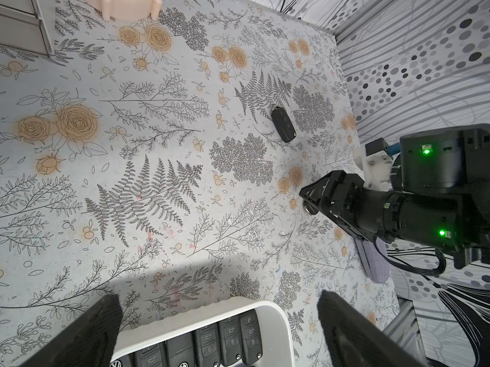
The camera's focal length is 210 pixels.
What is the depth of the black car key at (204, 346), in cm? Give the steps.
Actual size ≈ 3.1 cm
Edge pixels: (195, 348), (218, 345)
Size in the image = √((218 - 195)² + (348 - 345)²) = 23 px
Depth = focal length × actual size / size in the image = 210 × 3.1 / 23 = 28.3 cm
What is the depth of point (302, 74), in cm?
47.8
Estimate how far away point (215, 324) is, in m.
0.27
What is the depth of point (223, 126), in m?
0.35
